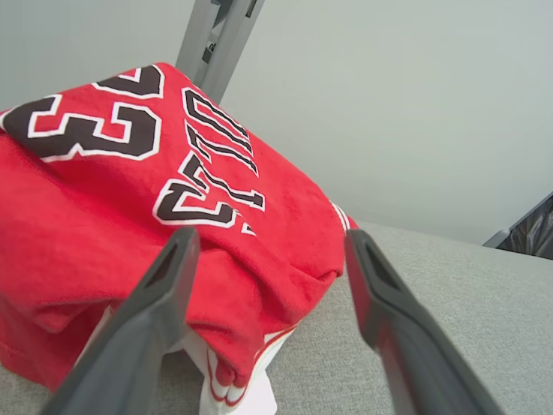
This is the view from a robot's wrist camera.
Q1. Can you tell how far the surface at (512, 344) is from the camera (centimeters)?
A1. About 39.5 centimeters from the camera.

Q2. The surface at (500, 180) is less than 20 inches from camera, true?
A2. no

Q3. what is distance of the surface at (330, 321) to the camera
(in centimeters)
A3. About 30.1 centimeters.

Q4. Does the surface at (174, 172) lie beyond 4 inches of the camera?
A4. yes

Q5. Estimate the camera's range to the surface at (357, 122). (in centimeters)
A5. I'd estimate 68.6 centimeters.

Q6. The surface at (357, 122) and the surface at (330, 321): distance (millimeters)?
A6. Estimated: 471 millimeters.

